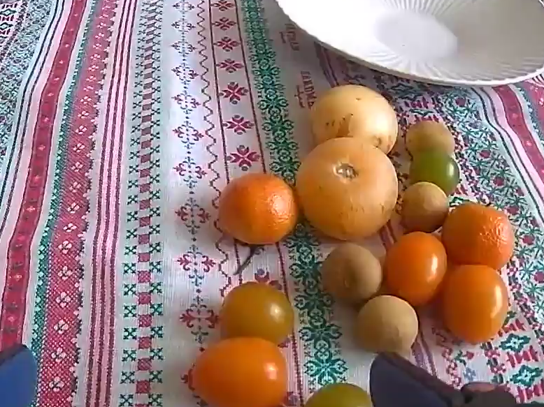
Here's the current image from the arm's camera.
Query: Someone sees this photo directly on a screen. Which half, right or left, should they look at to find the orange tomato located at (414, 264)?
Result: right
Query: Which way, right or left, is the correct direction to pan the camera to centre the white ribbed plate located at (407, 9)?
Result: right
Query: If the image were rotated by four quarter turns, would the white ribbed plate located at (407, 9) sit on the right or left?
Result: right
